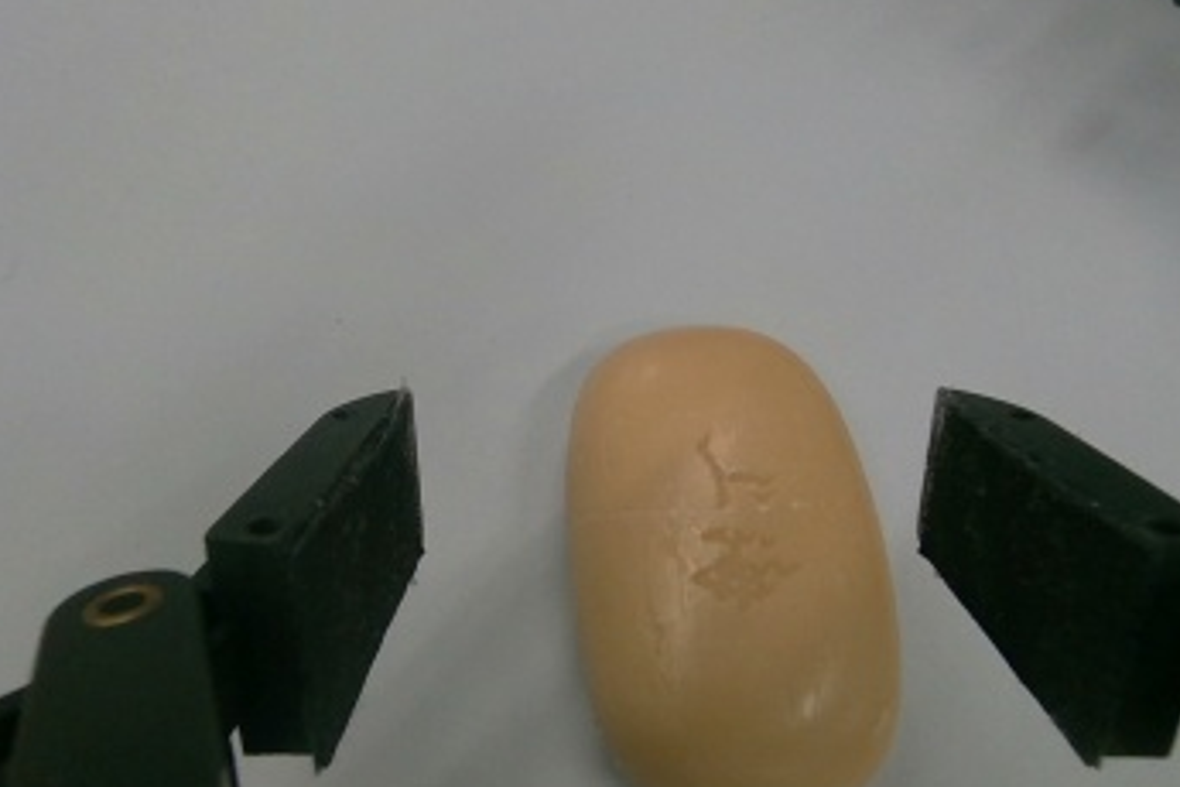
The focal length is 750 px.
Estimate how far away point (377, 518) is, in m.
0.084
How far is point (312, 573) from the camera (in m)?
0.069
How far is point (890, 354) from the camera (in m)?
0.176
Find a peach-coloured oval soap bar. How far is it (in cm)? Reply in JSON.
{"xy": [730, 566], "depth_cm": 12.7}
